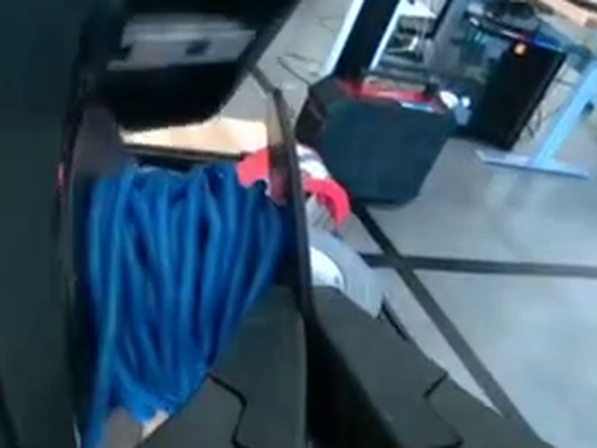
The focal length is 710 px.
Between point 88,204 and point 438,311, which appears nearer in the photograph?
point 88,204

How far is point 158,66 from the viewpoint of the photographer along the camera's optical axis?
0.15m

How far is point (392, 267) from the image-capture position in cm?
236.8

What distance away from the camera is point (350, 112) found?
2.34m

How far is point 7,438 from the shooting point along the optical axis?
87mm

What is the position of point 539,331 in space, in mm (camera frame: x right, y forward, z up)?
(776, 2382, -347)

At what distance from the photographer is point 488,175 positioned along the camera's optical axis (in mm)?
3307

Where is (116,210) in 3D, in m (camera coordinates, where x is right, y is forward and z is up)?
(-0.030, 0.113, 0.002)

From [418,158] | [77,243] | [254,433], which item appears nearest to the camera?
[254,433]

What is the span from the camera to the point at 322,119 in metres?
2.34

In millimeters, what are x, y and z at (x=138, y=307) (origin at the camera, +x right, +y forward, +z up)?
(-26, 111, -13)

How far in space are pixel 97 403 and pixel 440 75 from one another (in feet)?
11.88

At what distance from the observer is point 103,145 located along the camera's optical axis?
12.4cm

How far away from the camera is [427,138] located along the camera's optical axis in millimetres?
2568

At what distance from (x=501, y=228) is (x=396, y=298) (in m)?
0.88

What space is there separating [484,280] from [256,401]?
8.320ft

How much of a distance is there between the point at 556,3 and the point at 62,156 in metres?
3.24

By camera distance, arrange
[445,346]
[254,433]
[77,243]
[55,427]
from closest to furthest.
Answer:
[254,433]
[55,427]
[77,243]
[445,346]

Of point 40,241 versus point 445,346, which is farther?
point 445,346

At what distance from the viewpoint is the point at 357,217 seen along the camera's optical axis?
256.0cm

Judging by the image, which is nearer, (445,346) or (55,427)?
(55,427)

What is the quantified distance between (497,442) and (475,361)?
2133mm

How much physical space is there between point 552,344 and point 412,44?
1956 mm
